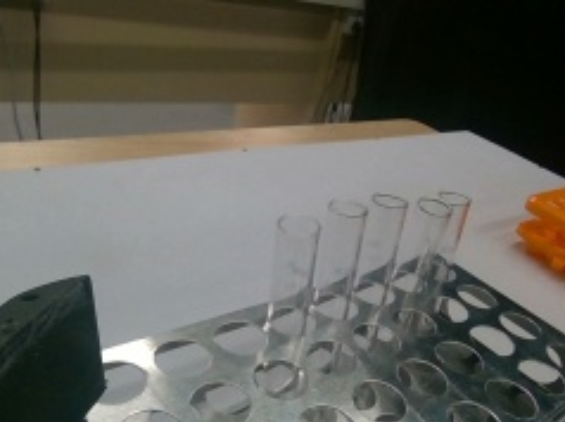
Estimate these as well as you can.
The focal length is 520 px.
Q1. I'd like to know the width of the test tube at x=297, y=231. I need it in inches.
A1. 0.5 inches

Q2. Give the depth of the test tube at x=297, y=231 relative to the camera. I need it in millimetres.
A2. 177 millimetres

